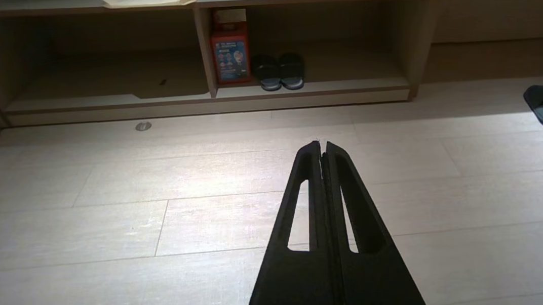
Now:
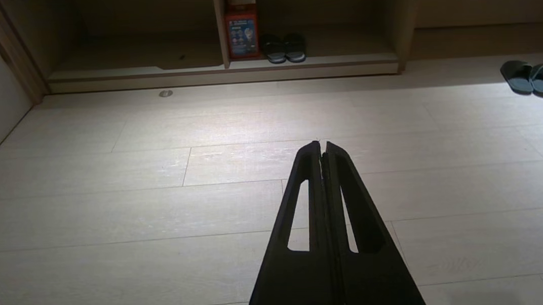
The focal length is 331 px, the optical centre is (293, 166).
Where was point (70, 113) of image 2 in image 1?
[29, 153]
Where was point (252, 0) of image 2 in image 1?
[242, 18]
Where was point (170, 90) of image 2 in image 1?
[148, 122]
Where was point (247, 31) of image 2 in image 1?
[236, 54]
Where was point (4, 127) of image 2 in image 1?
out of view
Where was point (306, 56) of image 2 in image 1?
[304, 81]
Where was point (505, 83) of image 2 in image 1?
[531, 113]
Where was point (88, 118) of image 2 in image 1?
[50, 159]
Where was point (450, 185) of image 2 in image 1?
[480, 253]
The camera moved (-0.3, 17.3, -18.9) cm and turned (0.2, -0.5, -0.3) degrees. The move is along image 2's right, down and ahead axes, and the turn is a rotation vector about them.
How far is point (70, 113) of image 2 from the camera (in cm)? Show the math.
Match in image 1: (29, 153)
Lens distortion: small
With the camera's turn undone = (29, 153) rotated by (-0.2, 0.5, 0.3) degrees = (34, 153)
Shift in y = 153 - 113 = 40 px
Pixels from centre = 153 - 166 = -13 px
Depth = (focal length * move down - pixels from centre * move ahead) / shift = (331 * 17.3 - (-13) * (-18.9)) / 40 = (5726.3 - 245.7) / 40 = 5480.6 / 40 = 137.0 cm
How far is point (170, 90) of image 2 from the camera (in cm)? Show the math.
Match in image 1: (148, 122)
Lens distortion: small
With the camera's turn undone = (148, 122) rotated by (-0.2, 0.5, 0.3) degrees = (152, 123)
Shift in y = 123 - 90 = 33 px
Pixels from centre = 123 - 166 = -43 px
Depth = (focal length * move down - pixels from centre * move ahead) / shift = (331 * 17.3 - (-43) * (-18.9)) / 33 = (5726.3 - 812.7) / 33 = 4913.6 / 33 = 148.9 cm
